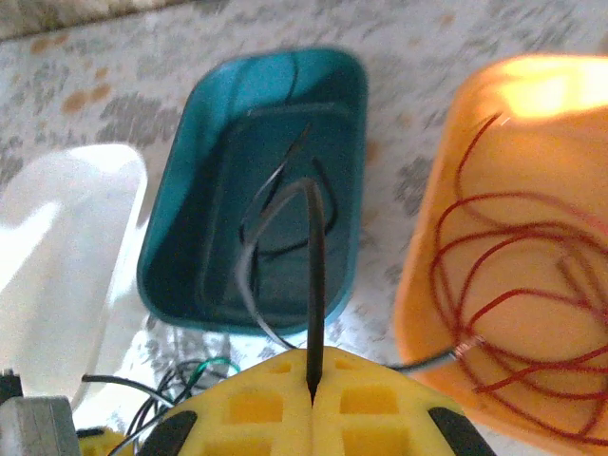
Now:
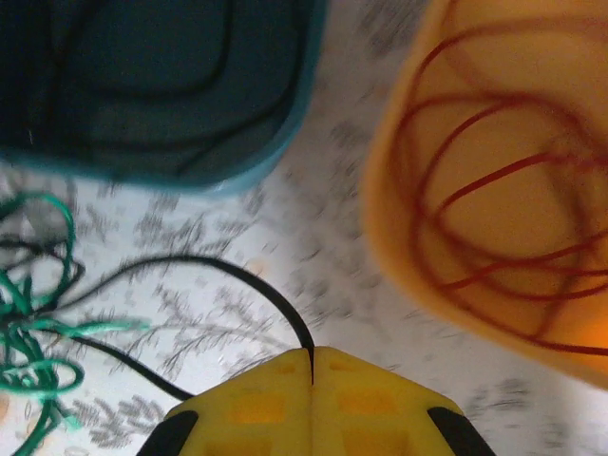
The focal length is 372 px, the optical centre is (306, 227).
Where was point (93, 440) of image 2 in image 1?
out of view
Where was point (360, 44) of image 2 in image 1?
[398, 207]
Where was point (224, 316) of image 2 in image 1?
hidden
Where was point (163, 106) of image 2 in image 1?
[271, 271]
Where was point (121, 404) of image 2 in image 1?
out of view
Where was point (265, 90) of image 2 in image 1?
[335, 252]
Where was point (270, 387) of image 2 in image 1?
on the gripper
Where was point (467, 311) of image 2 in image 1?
[514, 410]
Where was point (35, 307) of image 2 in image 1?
hidden
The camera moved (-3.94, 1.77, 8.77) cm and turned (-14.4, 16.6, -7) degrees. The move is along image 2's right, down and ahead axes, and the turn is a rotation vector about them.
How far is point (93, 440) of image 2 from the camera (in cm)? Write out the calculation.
In image 1: out of view, so can't triangulate
Depth by eye ≈ 18.0 cm
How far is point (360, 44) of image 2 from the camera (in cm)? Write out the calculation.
In image 1: (398, 207)
Lens distortion: small
Without the rotation = (398, 207) rotated by (14.4, -16.6, 7) degrees = (297, 117)
Parallax in y = 117 - 44 = 73 px
Pixels from centre = 117 - 227 = -110 px
Depth = (focal length * move down - pixels from centre * move ahead) / parallax = (372 * 1.77 - (-110) * 8.77) / 73 = (658.44 - (-964.7)) / 73 = 1623.14 / 73 = 22.2 cm
